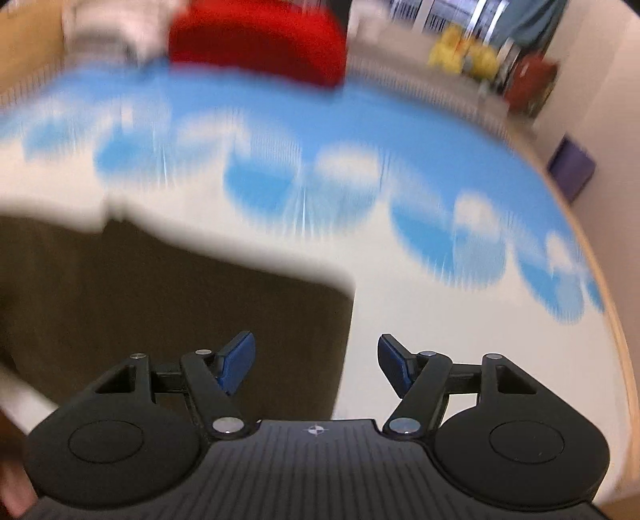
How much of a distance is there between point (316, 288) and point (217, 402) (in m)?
0.270

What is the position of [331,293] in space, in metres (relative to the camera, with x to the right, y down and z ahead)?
(0.015, 0.027, 0.334)

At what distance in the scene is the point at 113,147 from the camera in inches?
18.23

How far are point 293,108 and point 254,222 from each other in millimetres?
436

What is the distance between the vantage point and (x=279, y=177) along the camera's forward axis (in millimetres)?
500

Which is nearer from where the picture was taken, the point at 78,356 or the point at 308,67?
the point at 78,356

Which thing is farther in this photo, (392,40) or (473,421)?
(392,40)

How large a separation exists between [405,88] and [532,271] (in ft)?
3.142

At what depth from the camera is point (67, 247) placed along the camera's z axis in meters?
0.293

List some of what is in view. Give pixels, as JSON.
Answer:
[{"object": "purple box", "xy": [572, 168]}, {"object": "pants", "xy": [160, 304]}]

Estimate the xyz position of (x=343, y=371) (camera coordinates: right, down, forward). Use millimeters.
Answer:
(28, 110, 310)

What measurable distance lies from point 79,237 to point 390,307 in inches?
16.92

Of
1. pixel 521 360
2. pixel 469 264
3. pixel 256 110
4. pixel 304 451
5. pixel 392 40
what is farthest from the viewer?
pixel 392 40

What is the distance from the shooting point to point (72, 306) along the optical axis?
10.20 inches

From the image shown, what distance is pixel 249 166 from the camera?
19.80 inches

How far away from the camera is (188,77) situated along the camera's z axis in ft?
2.373

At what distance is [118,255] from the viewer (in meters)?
0.305

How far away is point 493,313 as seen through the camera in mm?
419
